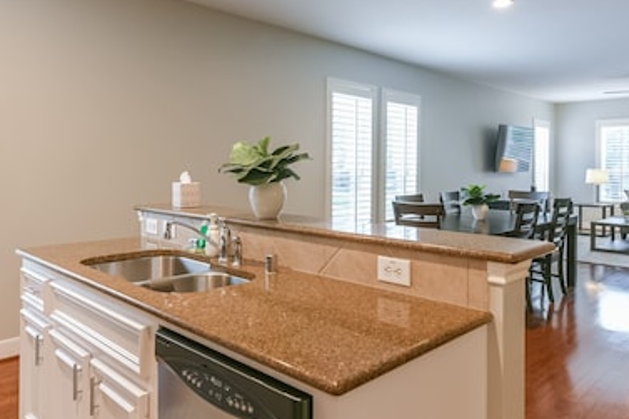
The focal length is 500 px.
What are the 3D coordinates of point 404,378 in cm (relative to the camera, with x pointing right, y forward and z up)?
(21, 118, -39)

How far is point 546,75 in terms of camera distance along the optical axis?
7121mm

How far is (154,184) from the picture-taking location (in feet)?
13.1

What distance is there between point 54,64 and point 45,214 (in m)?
1.04

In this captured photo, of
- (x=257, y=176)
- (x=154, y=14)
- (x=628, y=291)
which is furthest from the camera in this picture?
(x=628, y=291)

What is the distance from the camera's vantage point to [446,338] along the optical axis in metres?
1.25

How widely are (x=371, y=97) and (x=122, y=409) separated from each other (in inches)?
190

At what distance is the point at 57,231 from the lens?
3.51m

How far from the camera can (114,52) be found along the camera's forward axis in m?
3.66

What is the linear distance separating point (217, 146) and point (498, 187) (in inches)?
229

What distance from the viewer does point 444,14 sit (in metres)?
4.27

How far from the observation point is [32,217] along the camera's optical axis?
11.1 ft

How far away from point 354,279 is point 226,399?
0.67 meters

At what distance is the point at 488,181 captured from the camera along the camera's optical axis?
8.26m

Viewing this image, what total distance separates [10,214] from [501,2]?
399cm

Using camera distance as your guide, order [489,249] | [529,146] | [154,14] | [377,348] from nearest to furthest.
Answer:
[377,348], [489,249], [154,14], [529,146]

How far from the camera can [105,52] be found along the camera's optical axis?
361 centimetres

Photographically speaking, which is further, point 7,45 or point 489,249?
point 7,45

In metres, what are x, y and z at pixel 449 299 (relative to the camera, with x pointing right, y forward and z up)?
(0.40, 1.49, -0.26)

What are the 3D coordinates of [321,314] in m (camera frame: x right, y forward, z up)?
(0.02, 1.42, -0.29)

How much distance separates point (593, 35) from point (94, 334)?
5.26m

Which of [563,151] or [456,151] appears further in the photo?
[563,151]

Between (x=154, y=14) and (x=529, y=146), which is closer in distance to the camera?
(x=154, y=14)
